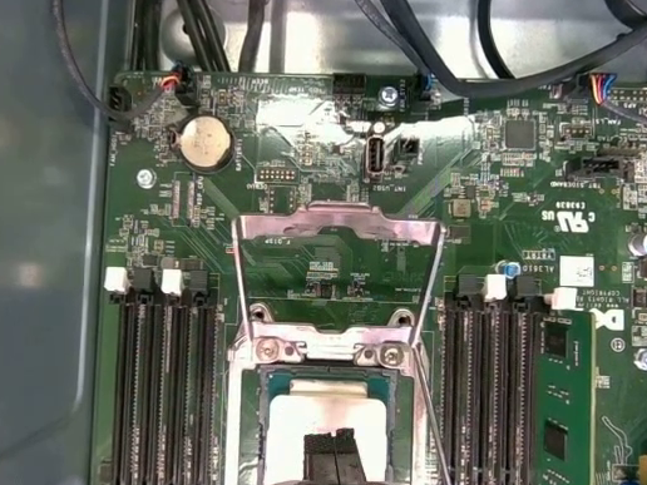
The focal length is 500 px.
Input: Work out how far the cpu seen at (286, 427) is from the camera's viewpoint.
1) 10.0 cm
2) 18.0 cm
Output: 2
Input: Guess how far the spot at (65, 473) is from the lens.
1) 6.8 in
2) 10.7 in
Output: 1
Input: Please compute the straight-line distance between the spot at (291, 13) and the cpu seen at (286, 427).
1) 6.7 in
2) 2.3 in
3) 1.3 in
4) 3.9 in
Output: 1
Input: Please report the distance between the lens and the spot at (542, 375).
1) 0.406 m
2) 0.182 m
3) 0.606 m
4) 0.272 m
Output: 2
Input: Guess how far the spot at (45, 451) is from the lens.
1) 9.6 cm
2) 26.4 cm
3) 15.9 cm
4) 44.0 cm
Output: 3
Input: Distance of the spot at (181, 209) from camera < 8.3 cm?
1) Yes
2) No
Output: 2
